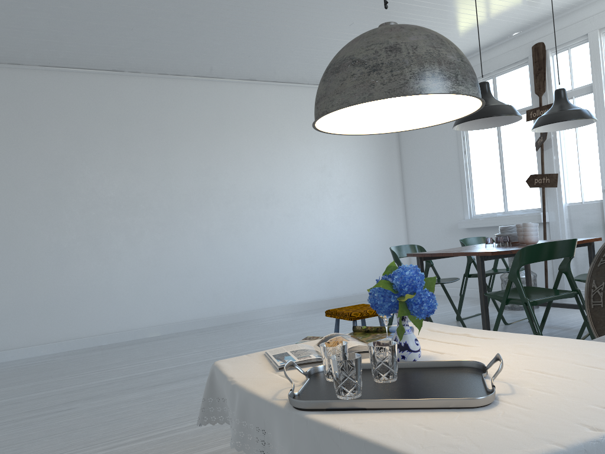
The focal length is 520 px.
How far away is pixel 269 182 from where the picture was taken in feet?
26.9

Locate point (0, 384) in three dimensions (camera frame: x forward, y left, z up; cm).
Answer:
(521, 300, -147)

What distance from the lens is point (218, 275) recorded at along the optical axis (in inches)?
305

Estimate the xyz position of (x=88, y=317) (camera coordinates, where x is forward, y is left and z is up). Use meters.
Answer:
(6.88, 2.81, -1.07)

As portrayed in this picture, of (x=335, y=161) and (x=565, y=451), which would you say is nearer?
(x=565, y=451)

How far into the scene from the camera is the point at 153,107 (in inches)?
291

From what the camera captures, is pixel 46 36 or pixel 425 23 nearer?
pixel 46 36

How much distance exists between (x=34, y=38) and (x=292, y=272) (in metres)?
4.69

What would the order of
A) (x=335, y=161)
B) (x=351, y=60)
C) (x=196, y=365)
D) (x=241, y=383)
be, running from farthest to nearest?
(x=335, y=161) → (x=196, y=365) → (x=241, y=383) → (x=351, y=60)

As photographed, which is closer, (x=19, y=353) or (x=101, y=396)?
(x=101, y=396)

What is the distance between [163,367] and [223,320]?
8.07ft

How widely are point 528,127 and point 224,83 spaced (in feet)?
14.5

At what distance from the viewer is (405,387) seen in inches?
61.7

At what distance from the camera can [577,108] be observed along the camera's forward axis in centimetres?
550

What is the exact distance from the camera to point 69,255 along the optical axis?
22.3 feet

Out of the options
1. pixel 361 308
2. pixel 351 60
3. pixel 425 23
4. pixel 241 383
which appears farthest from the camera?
pixel 425 23

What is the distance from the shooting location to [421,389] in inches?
60.3

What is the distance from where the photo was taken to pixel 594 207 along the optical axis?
6430 millimetres

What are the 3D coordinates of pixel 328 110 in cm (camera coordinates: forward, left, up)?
(172, -9, 41)

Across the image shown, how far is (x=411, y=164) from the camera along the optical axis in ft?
30.3

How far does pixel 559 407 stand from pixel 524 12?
249 inches

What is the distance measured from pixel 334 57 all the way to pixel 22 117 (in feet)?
20.1

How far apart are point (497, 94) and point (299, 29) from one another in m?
3.16
